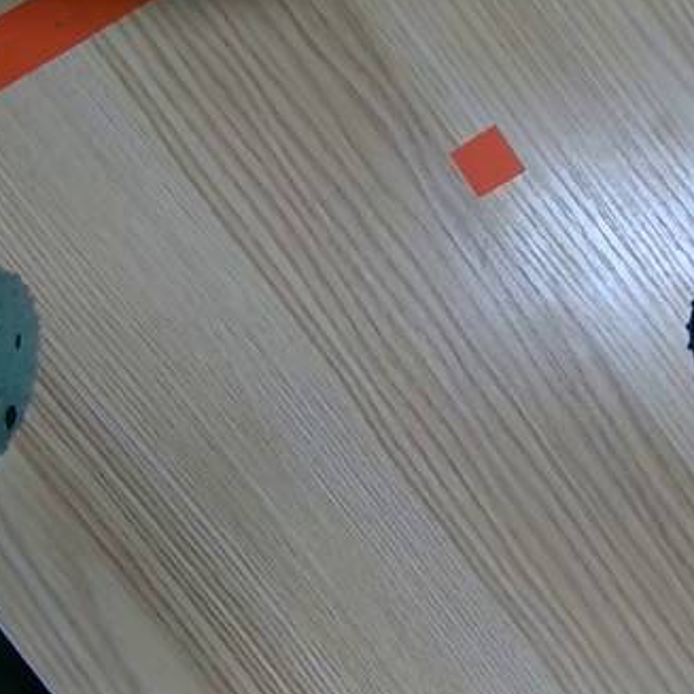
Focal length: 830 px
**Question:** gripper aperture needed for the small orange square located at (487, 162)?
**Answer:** Somewhere near 2.0 centimetres.

